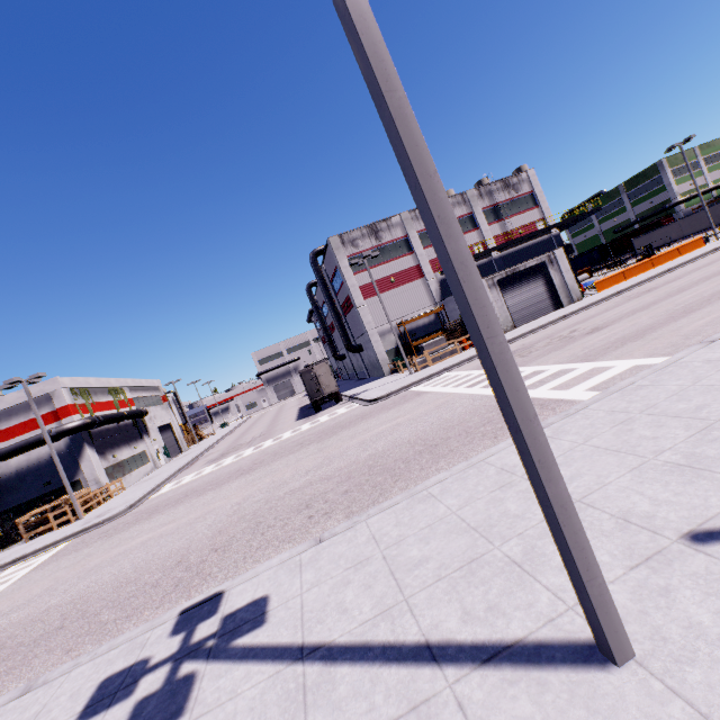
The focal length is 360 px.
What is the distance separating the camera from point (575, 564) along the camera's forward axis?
2.69 meters

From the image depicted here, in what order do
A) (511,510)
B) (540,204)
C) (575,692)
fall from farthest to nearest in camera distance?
(540,204)
(511,510)
(575,692)

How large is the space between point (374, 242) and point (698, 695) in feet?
122

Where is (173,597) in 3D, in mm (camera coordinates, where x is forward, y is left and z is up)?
(7480, 3869, -4944)

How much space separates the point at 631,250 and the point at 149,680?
91065 millimetres

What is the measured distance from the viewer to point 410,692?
3158mm

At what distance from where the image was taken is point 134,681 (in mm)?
4871

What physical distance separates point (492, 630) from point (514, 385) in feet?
8.21

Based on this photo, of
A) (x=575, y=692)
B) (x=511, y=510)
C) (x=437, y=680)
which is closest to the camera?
(x=575, y=692)

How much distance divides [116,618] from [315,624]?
19.6 ft

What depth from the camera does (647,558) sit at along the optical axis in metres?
3.51

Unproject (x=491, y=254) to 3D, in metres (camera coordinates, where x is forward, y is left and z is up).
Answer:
(38.84, -14.14, 11.35)

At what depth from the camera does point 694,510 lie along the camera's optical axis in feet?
12.6

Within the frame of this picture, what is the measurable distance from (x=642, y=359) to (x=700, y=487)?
7.48m

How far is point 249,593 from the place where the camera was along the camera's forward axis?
5895mm

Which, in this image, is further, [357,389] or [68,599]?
[357,389]

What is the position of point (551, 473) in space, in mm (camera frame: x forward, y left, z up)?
(2693, -1435, -846)

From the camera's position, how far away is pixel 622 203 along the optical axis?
74.6 m

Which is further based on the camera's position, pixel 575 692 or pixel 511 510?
pixel 511 510

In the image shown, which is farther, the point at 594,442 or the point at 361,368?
the point at 361,368

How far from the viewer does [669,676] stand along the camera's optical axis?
2.51 m

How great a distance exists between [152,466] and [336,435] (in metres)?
32.5

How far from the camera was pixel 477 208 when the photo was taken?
127 feet
